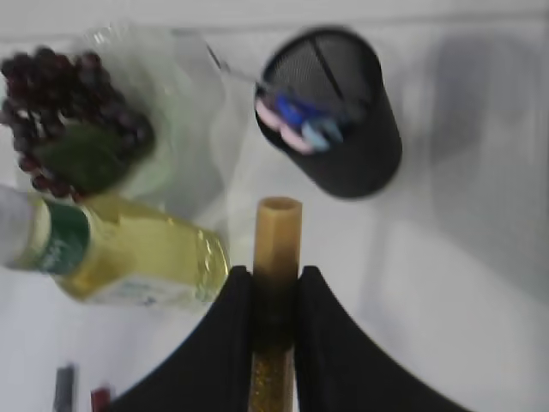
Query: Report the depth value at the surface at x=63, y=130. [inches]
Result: 17.2 inches
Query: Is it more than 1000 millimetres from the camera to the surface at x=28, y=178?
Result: Nope
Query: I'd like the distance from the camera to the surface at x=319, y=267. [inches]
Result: 13.3 inches
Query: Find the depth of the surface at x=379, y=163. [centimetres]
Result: 29.4 centimetres
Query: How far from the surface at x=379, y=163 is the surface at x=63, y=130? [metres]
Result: 0.327 metres
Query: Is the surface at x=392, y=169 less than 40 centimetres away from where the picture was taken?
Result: Yep
